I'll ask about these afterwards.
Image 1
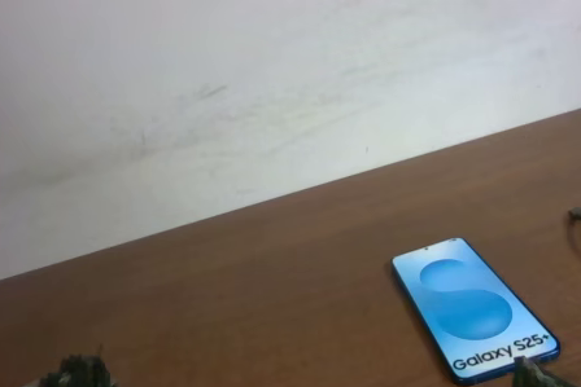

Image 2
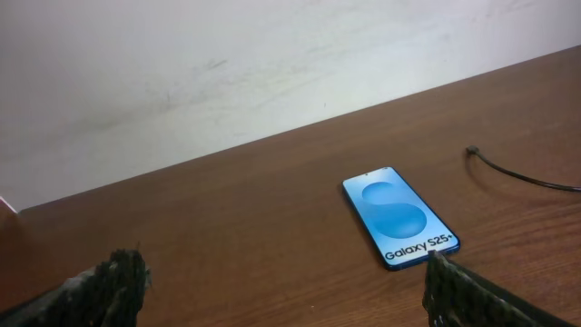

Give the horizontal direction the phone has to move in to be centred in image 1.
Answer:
left
